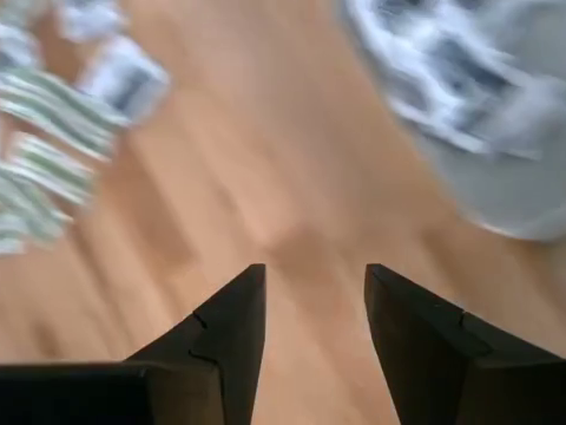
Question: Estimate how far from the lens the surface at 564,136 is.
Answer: approximately 8.4 inches

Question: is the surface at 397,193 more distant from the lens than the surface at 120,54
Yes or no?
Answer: no

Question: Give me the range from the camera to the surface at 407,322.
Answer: approximately 3.0 inches

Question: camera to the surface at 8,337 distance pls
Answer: approximately 12.4 inches

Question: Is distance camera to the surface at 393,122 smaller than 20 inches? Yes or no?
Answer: yes

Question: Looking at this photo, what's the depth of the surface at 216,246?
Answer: approximately 10.6 inches

